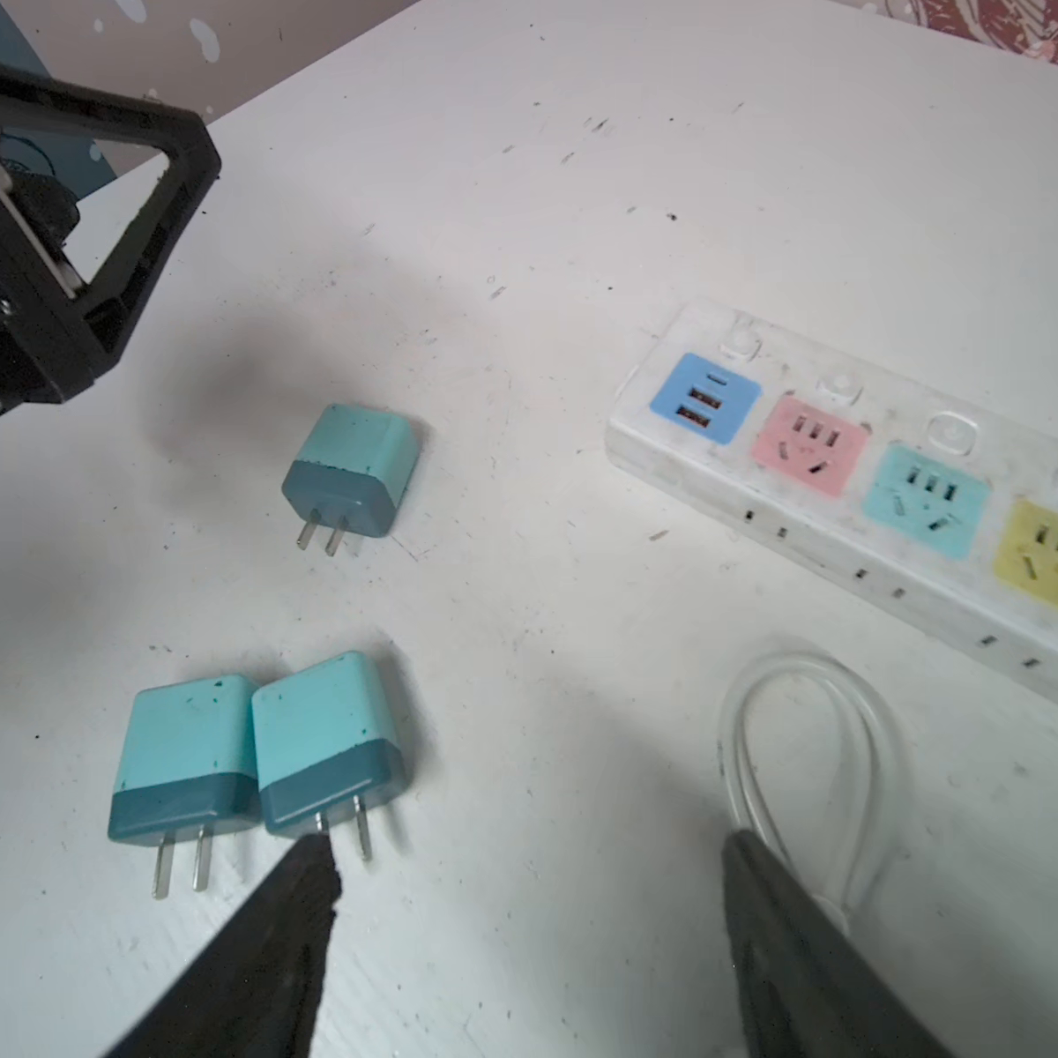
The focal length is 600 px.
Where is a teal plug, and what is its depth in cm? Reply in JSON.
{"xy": [332, 765], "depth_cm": 18.6}
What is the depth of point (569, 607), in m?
0.233
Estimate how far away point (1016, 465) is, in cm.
21.1
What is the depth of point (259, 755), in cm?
19.0
